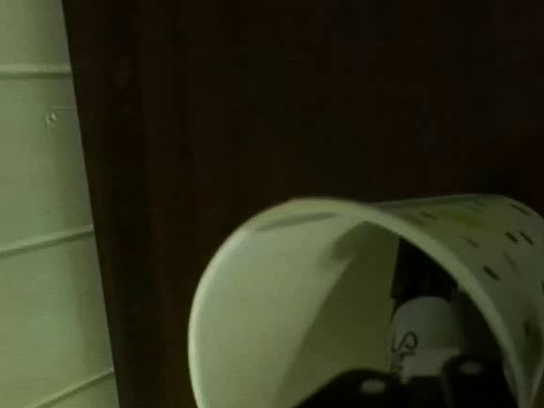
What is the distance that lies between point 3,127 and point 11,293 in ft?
0.275

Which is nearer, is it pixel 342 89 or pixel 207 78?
pixel 342 89

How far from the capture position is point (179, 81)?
340 mm

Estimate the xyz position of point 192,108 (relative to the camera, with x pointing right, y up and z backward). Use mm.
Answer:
(-35, 44, -338)

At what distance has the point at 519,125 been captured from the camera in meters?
0.239

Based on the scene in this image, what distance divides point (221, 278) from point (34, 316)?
236 mm

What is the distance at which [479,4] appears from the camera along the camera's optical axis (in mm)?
242

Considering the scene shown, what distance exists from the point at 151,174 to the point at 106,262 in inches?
2.57

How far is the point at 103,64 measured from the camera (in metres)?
0.368

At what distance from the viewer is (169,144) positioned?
1.152ft

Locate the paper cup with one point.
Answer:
[354, 295]

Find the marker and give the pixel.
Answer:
[431,324]

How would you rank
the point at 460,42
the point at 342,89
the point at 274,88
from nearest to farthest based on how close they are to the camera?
the point at 460,42 < the point at 342,89 < the point at 274,88

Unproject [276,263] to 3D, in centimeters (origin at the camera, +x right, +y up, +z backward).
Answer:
(0.2, -1.7, -19.9)

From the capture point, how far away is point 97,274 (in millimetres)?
419

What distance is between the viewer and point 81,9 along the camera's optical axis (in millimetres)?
369

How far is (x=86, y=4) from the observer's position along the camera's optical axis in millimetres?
366

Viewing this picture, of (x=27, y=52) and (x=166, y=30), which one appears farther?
(x=27, y=52)

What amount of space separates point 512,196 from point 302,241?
91mm
